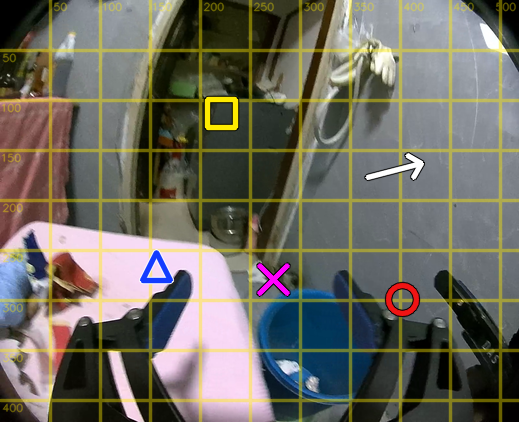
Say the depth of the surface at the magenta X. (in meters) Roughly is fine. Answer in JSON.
{"result_m": 1.04}
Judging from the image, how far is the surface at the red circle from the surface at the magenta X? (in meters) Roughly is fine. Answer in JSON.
{"result_m": 0.68}
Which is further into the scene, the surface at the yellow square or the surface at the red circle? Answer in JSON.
{"result": "surface at the yellow square"}
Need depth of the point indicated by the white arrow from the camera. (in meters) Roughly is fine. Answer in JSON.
{"result_m": 0.46}
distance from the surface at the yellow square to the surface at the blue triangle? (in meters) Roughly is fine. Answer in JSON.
{"result_m": 0.94}
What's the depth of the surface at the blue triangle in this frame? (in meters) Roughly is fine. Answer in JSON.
{"result_m": 0.26}
